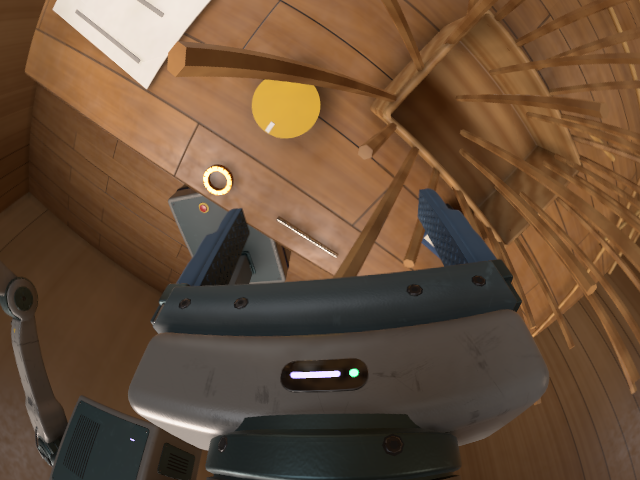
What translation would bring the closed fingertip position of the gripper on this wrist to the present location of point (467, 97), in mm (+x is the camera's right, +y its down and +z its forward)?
(143, -127, 48)

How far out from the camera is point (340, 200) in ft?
1.511

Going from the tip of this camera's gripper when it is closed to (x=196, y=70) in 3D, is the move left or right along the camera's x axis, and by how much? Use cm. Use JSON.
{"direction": "left", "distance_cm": 3.9}

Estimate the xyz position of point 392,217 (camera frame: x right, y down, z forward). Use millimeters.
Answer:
(135, -42, 477)

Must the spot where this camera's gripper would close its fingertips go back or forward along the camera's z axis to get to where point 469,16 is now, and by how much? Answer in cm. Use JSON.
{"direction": "back", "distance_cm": 2.8}

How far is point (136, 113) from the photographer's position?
1.184ft

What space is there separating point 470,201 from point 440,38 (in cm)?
22.4

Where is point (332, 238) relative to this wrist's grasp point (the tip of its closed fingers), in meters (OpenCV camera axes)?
(0.017, 0.015, 0.344)

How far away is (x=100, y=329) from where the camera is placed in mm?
1197

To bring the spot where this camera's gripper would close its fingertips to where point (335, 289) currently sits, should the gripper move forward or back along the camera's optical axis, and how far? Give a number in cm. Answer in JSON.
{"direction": "back", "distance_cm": 8.8}

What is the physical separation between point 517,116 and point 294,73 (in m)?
0.452

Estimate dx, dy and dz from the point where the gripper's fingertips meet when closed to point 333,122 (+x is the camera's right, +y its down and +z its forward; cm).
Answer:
(1.4, -16.6, 22.1)

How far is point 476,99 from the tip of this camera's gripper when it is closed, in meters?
0.182

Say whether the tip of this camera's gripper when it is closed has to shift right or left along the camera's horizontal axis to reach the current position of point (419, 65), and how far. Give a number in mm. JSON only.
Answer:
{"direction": "right", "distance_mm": 95}

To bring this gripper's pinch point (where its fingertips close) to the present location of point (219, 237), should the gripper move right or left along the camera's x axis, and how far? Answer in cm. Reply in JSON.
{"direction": "left", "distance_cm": 6.1}

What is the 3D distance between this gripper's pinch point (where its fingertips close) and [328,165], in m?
0.282

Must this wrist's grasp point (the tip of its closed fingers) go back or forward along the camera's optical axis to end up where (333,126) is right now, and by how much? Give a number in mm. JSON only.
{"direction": "forward", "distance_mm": 224}

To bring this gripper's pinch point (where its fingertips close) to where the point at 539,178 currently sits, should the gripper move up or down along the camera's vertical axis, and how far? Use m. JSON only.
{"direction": "up", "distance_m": 0.023}

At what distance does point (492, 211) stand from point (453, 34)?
1.024ft

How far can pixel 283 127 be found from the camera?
0.352 meters
